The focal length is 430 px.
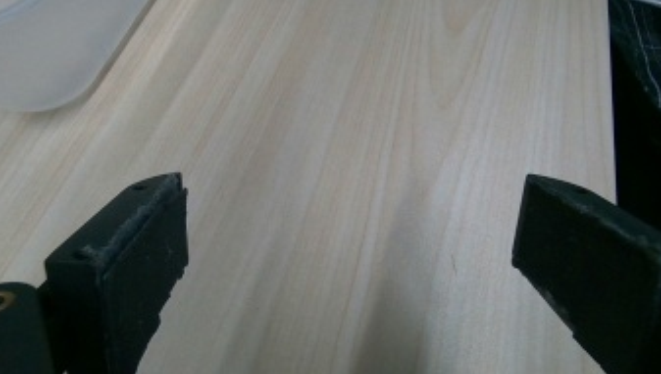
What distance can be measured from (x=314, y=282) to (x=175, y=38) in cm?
11.7

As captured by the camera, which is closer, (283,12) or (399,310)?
(399,310)

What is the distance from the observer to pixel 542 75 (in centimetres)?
18.1

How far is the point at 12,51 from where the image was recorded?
0.384 ft

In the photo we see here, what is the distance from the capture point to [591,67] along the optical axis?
7.27 inches

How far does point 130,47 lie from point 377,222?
0.12 metres

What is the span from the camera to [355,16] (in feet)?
0.61

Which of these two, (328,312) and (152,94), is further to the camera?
(152,94)

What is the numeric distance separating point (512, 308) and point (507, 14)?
5.25 inches

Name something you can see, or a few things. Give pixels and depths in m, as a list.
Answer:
- tub (16,24): 0.110 m

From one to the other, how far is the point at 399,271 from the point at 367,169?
0.04 meters

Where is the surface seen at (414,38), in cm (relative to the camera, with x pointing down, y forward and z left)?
(-6.5, 18.5, -3.7)

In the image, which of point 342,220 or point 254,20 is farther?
point 254,20

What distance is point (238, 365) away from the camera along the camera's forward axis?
0.12 m

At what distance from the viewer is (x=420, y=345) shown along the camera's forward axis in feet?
0.43

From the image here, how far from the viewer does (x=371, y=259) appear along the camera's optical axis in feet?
0.46

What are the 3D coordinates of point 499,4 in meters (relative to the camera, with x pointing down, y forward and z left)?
(-0.085, 0.198, -0.079)

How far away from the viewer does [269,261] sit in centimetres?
13.8
